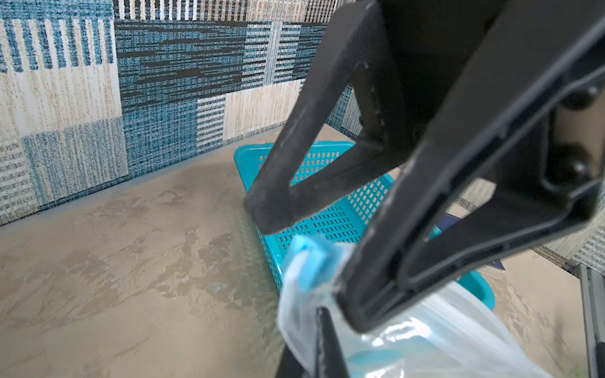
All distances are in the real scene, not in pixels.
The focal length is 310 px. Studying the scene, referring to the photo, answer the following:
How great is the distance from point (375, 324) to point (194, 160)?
0.63 metres

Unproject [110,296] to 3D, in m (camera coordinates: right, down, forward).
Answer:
(-0.236, 0.121, 0.408)

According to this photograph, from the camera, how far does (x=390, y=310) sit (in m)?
0.08

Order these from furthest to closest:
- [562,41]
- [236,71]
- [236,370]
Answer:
[236,71], [236,370], [562,41]

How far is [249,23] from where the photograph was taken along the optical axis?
23.82 inches

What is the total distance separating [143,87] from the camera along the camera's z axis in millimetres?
516

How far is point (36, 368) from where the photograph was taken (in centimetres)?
34.2

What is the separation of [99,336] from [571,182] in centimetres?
44.6

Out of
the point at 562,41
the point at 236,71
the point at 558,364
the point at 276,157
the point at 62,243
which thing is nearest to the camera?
the point at 562,41

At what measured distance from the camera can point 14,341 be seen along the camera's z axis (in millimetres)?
355

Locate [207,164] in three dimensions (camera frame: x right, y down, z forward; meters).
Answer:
(-0.193, -0.050, 0.636)

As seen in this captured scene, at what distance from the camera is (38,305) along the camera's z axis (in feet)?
1.26

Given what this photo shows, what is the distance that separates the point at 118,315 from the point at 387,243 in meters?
0.42

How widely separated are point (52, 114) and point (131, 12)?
17.6cm

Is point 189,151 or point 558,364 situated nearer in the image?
point 558,364

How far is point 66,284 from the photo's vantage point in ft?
1.33

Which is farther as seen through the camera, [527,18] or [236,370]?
[236,370]

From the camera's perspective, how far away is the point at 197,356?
0.38 meters

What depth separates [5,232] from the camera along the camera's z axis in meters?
0.45

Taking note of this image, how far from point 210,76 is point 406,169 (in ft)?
2.00

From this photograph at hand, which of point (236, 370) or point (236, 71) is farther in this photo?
point (236, 71)

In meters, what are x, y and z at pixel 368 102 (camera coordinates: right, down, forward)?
(0.026, -0.033, 0.119)

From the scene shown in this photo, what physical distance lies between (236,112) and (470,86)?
68.9 cm
